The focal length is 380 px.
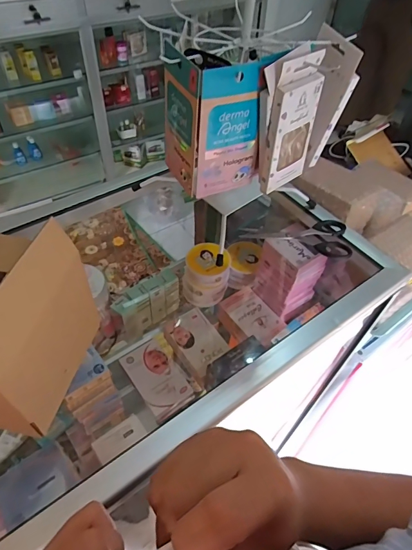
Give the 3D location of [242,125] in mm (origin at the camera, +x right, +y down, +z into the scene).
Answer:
(39, -159, 404)

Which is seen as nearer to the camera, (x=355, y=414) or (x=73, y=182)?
(x=355, y=414)

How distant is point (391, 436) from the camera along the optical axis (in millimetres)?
1533

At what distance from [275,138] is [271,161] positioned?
27 mm

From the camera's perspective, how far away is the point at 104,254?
1.820 meters

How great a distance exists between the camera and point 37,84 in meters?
1.582

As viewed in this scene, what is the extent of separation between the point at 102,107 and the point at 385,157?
1.238 meters

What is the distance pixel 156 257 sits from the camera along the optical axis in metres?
1.853

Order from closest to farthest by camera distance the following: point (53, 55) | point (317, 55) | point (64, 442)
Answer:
point (317, 55) → point (64, 442) → point (53, 55)

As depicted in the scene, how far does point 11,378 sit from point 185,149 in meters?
0.284

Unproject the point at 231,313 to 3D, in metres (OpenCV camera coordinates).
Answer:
(0.045, 0.068, 0.665)

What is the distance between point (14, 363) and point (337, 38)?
440mm

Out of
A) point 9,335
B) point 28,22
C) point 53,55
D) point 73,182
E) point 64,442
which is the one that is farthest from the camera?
point 73,182

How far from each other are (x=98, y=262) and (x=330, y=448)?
1.292m

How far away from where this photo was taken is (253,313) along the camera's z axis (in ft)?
2.181

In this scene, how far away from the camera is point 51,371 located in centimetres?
34.3

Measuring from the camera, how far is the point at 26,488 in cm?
42.7

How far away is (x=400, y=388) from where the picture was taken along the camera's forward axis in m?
1.512

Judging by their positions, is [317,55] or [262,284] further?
[262,284]

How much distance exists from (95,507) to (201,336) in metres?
0.430

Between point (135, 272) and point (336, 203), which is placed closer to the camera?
point (336, 203)

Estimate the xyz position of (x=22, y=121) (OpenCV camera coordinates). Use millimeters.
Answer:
(-800, -670, 1655)

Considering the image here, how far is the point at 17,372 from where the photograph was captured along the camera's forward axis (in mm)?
286
